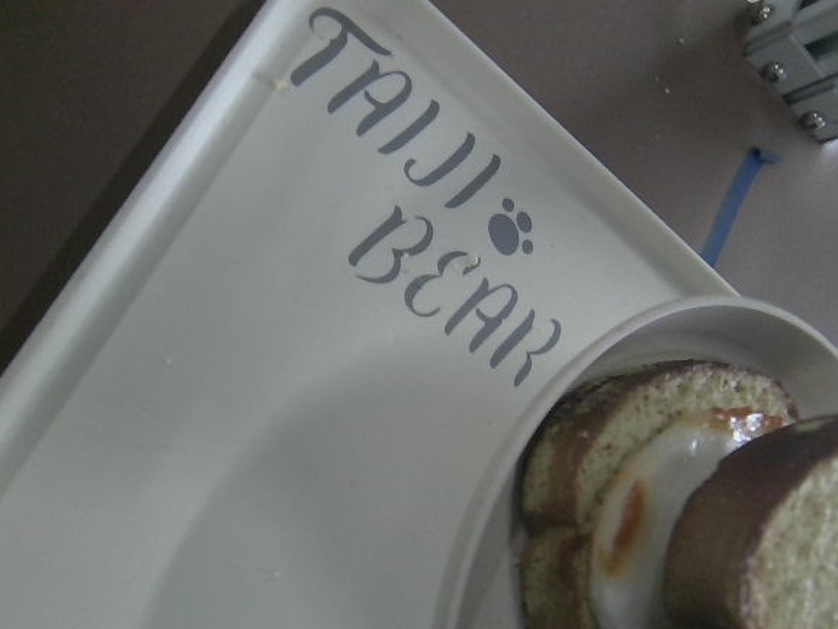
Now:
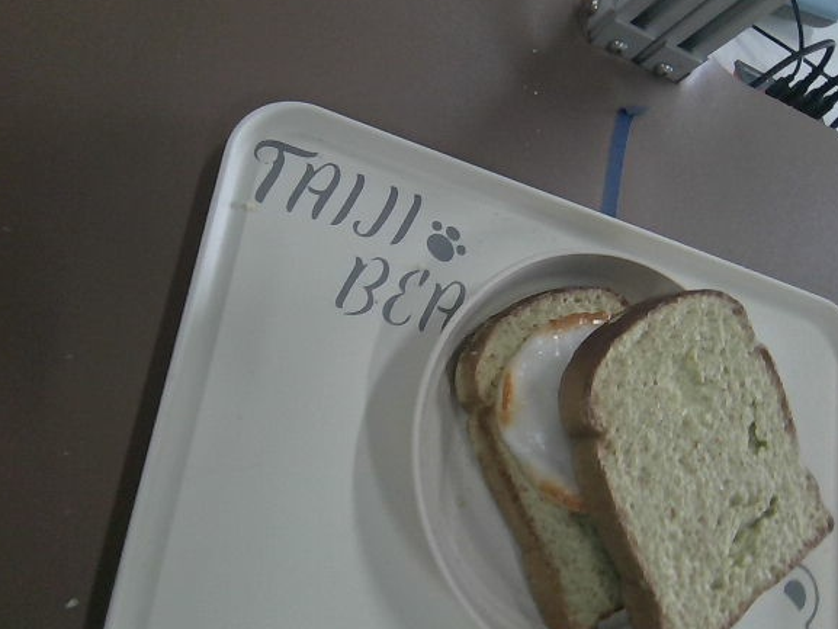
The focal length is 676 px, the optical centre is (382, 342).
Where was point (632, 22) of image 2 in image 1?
[806, 46]
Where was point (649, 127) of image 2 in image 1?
[777, 183]
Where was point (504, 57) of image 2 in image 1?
[644, 31]
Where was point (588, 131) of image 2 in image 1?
[712, 160]
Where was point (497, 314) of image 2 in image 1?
moved
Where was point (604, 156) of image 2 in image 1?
[721, 197]
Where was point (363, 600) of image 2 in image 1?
out of view
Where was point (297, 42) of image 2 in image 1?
out of view
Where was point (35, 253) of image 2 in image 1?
out of view
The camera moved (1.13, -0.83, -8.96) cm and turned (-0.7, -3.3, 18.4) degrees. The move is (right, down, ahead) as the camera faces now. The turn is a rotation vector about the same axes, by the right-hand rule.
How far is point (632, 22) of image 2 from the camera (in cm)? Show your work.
Same point in image 1: (806, 46)
Lens distortion: small
With the camera's turn undone = (806, 46) rotated by (0.7, 3.3, -18.4) degrees = (741, -104)
Parallax in y = -104 − 22 = -126 px
Pixels from centre = -104 − 342 = -446 px
Depth = (focal length × move down − pixels from centre × move ahead) / parallax = (676 × (-0.83) − (-446) × (-8.96)) / (-126) = (-561.08 − 3996.16) / (-126) = -4557.24 / (-126) = 36.2 cm
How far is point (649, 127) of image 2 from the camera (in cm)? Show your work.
Same point in image 1: (777, 183)
Lens distortion: small
With the camera's turn undone = (777, 183) rotated by (0.7, 3.3, -18.4) degrees = (757, 41)
Parallax in x = 757 − 649 = 108 px
Pixels from centre = 757 − 382 = 375 px
Depth = (focal length × move right − pixels from centre × move ahead) / parallax = (676 × 1.13 − 375 × (-8.96)) / 108 = (763.88 − (-3360)) / 108 = 4123.88 / 108 = 38.2 cm
